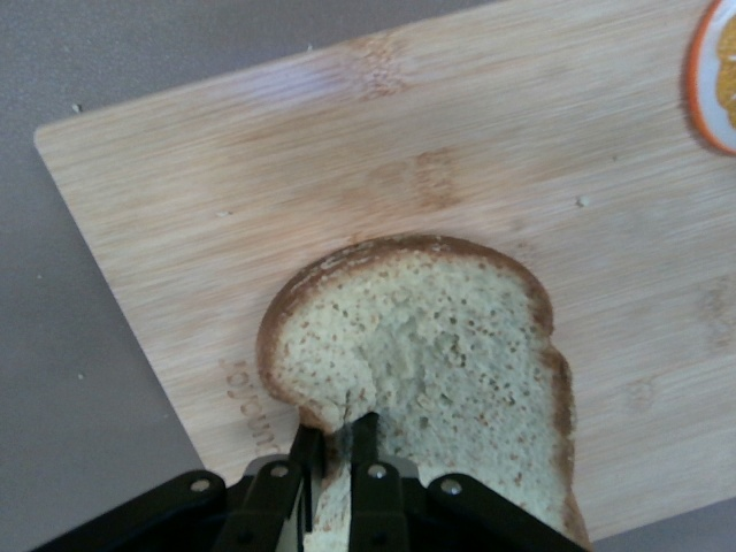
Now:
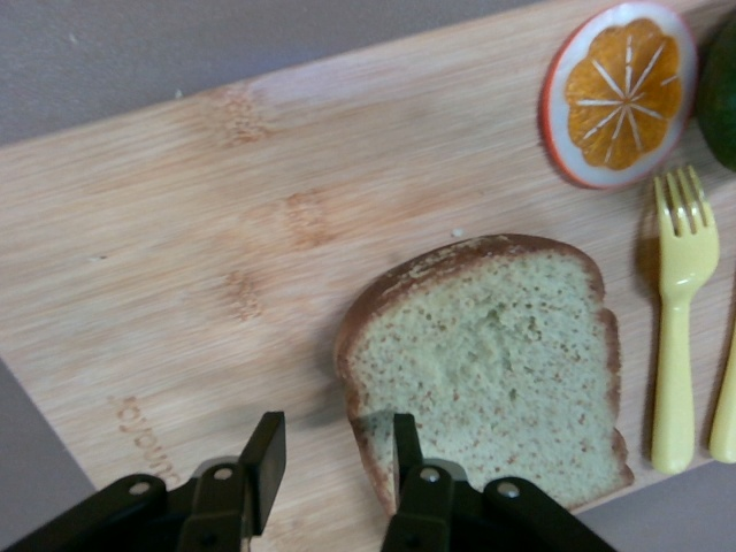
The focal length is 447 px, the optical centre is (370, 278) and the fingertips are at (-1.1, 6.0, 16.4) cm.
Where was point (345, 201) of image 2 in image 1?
[475, 162]
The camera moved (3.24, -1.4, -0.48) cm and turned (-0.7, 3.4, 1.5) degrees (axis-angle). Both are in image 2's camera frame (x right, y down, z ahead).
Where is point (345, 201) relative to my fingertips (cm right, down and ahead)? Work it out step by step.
In image 1: (475, 162)
Lens distortion: small
Without the rotation = (475, 162) rotated by (0.7, -3.4, -1.5) degrees = (445, 155)
Disparity in x = 445 - 345 = 100 px
Pixels from centre = 445 - 370 = 75 px
Depth = (focal length × move right - pixels from centre × move ahead) / disparity = (447 × 3.24 - 75 × (-0.48)) / 100 = (1448.28 - (-36)) / 100 = 1484.28 / 100 = 14.8 cm
Right of the camera = (x - centre x) × depth / focal length = (345 - 370) × 14.8 / 447 = -0.8 cm
Down from the camera = (y - centre y) × depth / focal length = (201 - 278) × 14.8 / 447 = -2.5 cm
From the fingertips = (right, down, depth) - fingertips = (-0.8, -2.5, 14.8) - (-1.1, 6.0, 16.4) = (0.3, -8.5, -1.6) cm
Between the fingers? no
